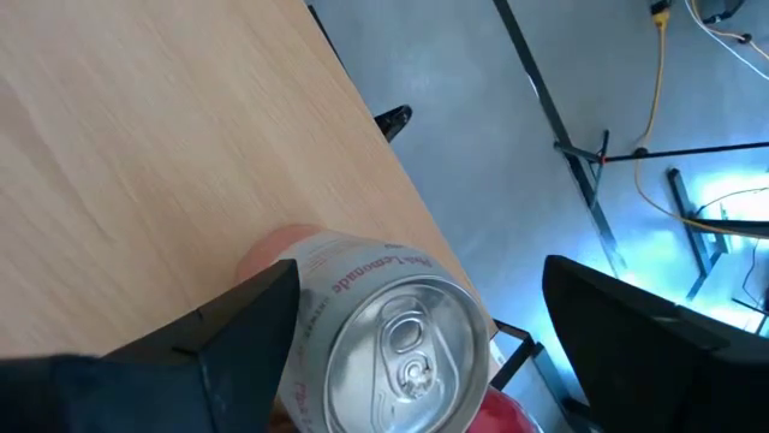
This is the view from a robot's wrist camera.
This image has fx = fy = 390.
Prompt: For the silver can, what's the left/right correction for the gripper?
Response: Left: 0.9 cm

